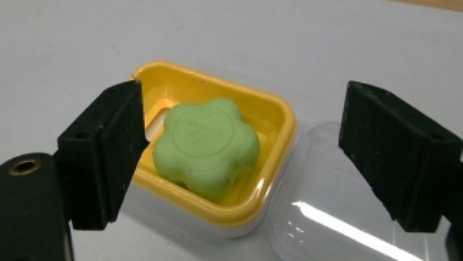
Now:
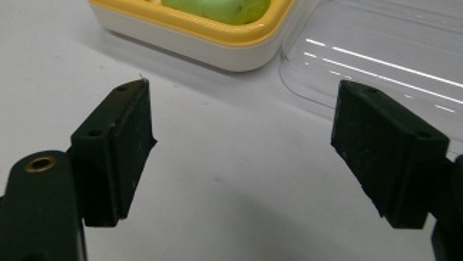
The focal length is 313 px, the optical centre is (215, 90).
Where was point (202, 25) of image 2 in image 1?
[192, 203]
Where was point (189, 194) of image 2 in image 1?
out of view
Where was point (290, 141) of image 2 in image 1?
out of view
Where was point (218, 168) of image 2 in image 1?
out of view
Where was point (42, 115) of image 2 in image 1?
out of view
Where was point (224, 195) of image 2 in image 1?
out of view
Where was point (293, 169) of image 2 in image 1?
out of view
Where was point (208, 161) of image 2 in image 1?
out of view
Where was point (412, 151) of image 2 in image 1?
on the gripper
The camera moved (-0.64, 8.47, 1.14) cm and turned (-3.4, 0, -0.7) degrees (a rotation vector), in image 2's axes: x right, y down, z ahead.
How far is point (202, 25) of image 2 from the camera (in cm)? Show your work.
Match in image 1: (192, 203)
Lens distortion: small
With the camera's turn undone = (192, 203) rotated by (3.4, 0, 0.7) degrees = (191, 182)
Shift in y = 182 - 25 = 157 px
Pixels from centre = 182 - 90 = 92 px
Depth = (focal length * move down - pixels from centre * move ahead) / shift = (313 * 8.47 - 92 * 1.14) / 157 = (2651.11 - 104.88) / 157 = 2546.23 / 157 = 16.2 cm
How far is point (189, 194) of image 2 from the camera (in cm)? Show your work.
Match in image 1: out of view, so can't triangulate
Depth by eye: about 14.3 cm
